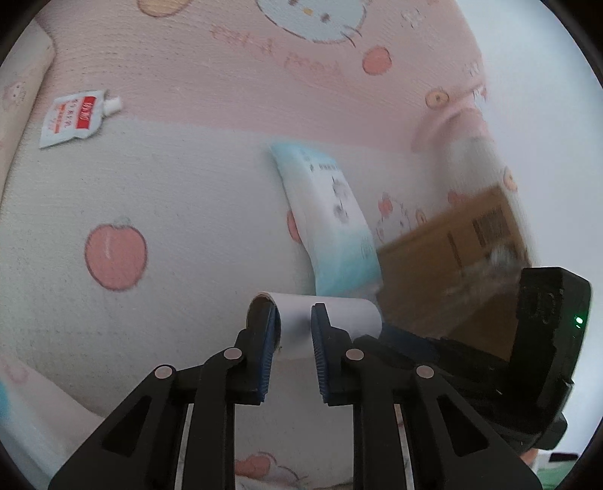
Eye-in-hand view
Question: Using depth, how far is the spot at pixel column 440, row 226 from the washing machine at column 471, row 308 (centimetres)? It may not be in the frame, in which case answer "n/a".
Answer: n/a

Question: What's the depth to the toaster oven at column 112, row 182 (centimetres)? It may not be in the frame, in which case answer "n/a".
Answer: n/a

